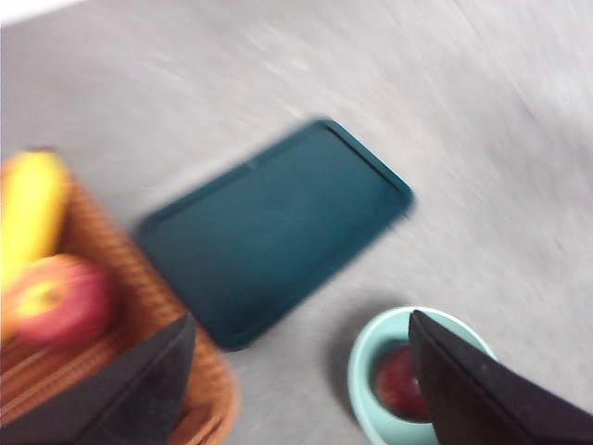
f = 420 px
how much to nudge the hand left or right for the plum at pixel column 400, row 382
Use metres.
Close to 0.072 metres right.
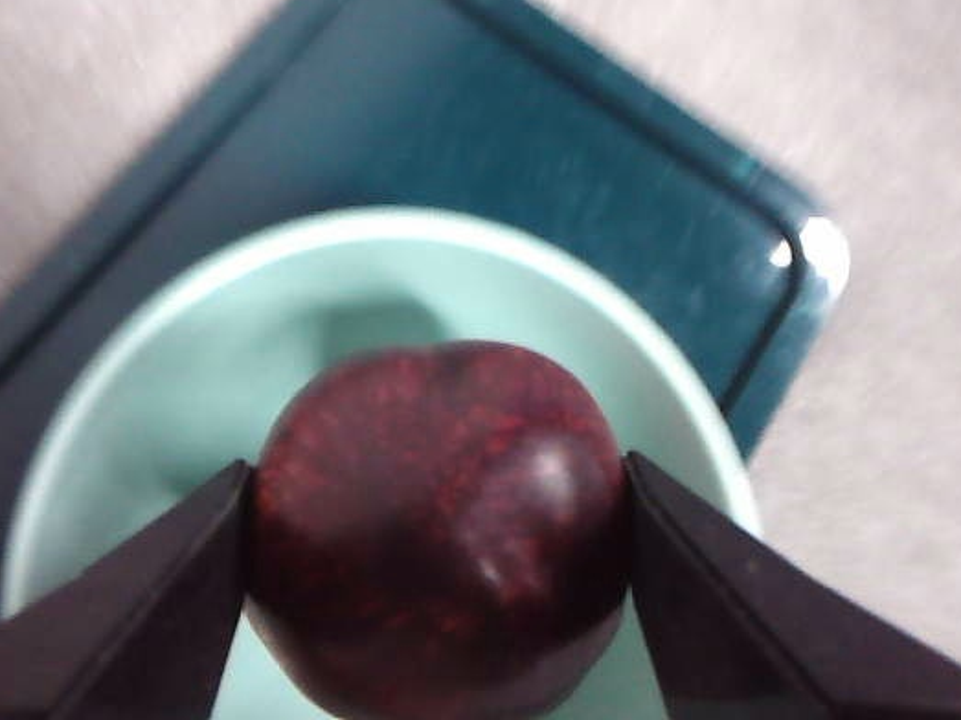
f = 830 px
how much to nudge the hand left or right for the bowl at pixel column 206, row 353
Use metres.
Close to 0.045 metres left.
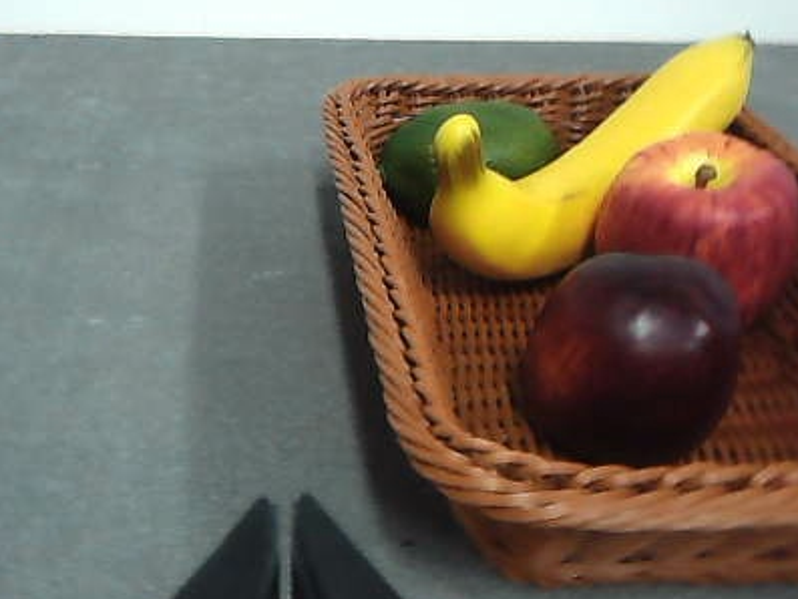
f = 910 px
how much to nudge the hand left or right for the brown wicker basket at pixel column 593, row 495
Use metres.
Close to 0.070 metres right.
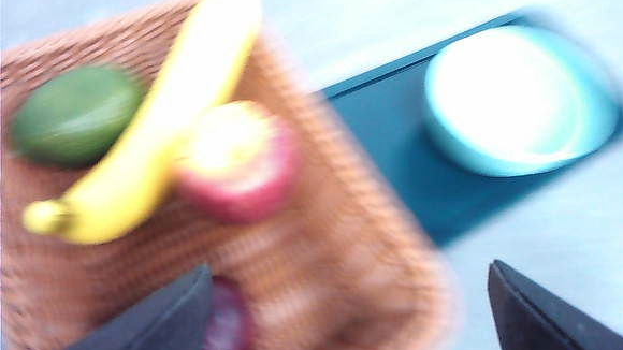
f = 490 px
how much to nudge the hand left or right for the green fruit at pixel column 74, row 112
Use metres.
Close to 0.171 metres left.
